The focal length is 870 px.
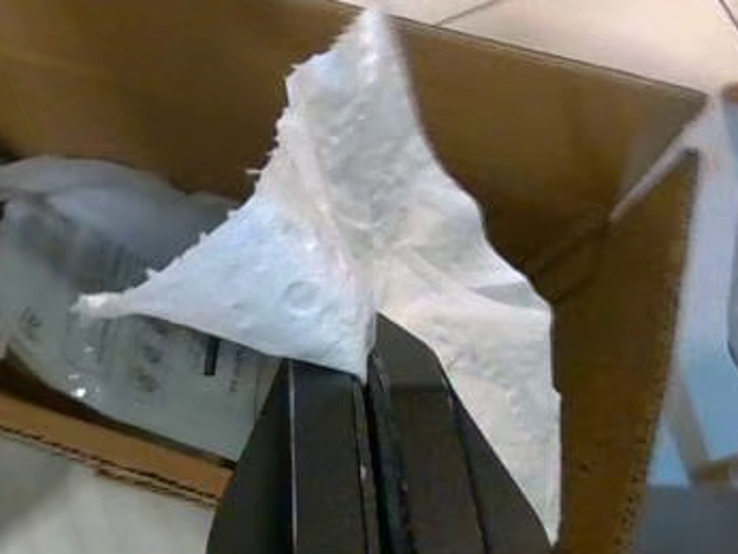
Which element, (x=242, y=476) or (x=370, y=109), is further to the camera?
(x=370, y=109)

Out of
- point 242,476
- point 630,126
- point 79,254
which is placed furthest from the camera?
point 79,254

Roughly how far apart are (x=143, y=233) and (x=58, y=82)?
0.143 meters

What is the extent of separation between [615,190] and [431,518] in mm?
376

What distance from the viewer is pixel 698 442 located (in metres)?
0.760

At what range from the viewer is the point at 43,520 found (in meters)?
0.686

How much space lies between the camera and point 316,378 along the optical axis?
91mm

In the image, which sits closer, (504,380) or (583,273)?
(504,380)

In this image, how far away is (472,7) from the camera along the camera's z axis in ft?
2.783

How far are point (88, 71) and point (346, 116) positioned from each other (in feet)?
1.230

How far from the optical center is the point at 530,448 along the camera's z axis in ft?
0.425

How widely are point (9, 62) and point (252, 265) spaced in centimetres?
43.0

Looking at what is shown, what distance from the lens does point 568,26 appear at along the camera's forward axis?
0.854 metres

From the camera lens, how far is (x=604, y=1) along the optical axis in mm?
865

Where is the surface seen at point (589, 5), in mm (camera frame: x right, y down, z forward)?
(212, -265, 862)

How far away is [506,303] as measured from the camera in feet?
0.444

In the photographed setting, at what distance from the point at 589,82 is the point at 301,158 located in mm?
277

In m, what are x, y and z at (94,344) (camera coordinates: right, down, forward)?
(-0.178, 0.044, 0.555)

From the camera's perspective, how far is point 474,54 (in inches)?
13.82

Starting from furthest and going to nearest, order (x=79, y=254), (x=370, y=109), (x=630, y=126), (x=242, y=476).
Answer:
(x=79, y=254) → (x=630, y=126) → (x=370, y=109) → (x=242, y=476)

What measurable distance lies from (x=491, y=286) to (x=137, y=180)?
47.0 centimetres

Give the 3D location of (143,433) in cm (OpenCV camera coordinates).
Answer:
(-14.6, 10.2, 56.0)
